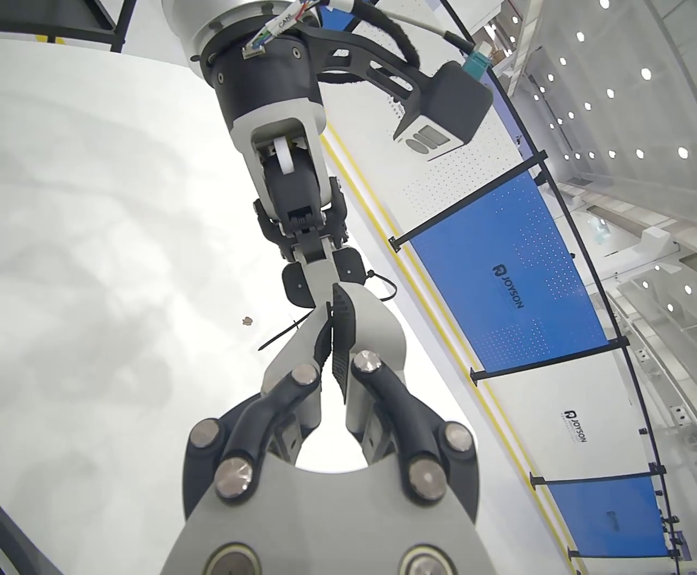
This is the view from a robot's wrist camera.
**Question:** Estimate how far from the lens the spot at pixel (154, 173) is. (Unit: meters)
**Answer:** 0.31 m.

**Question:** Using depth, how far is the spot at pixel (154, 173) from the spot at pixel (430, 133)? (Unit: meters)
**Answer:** 0.32 m.

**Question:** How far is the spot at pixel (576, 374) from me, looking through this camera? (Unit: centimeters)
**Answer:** 202 cm.

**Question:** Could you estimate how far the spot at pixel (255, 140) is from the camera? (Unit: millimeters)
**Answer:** 133 mm.

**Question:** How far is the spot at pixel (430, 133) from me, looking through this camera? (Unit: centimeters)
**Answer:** 16 cm.

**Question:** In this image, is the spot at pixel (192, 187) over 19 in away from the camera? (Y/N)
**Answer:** N.

